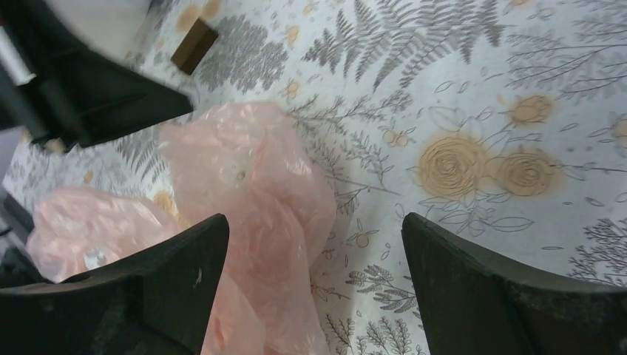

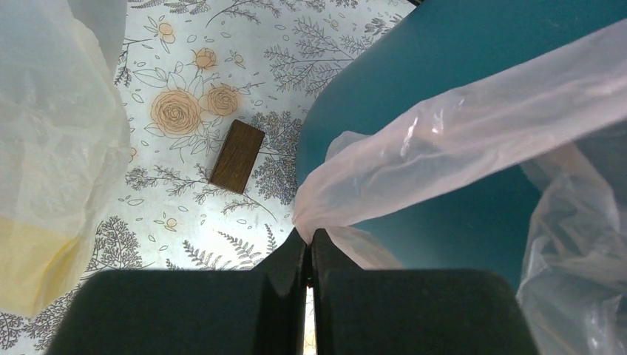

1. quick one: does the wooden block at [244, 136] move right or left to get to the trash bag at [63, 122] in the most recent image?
left
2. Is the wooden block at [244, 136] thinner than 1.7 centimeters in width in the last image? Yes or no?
no
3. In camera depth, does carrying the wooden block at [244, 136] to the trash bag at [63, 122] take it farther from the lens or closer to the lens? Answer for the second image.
closer
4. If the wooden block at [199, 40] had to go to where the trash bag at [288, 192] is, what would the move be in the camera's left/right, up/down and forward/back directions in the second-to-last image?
right by 11.0 centimeters / down by 16.2 centimeters / back by 13.6 centimeters
